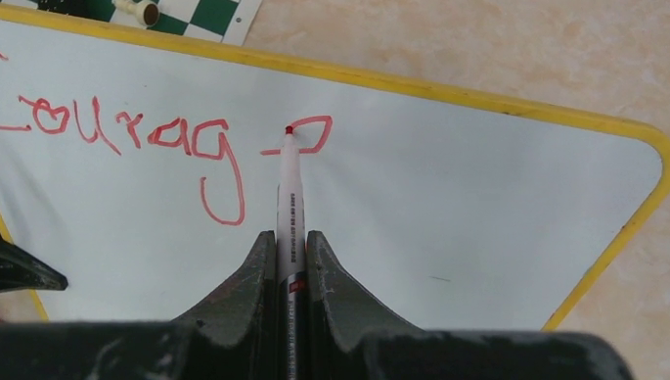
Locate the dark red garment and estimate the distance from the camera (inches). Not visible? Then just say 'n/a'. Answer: n/a
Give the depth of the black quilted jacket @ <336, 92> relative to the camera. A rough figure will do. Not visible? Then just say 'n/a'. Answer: n/a
Work out which of the red marker and pixel <39, 301> is closer to the camera. Not visible? Then just say 'n/a'. Answer: The red marker is the nearer one.
What's the camera's distance to pixel <333, 130>? A rough figure will do. Answer: Close to 7 in.
Find the whiteboard and give the pixel. Not visible? Then just say 'n/a'. Answer: <440, 217>
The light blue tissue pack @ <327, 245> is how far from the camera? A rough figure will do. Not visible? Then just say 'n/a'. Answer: n/a
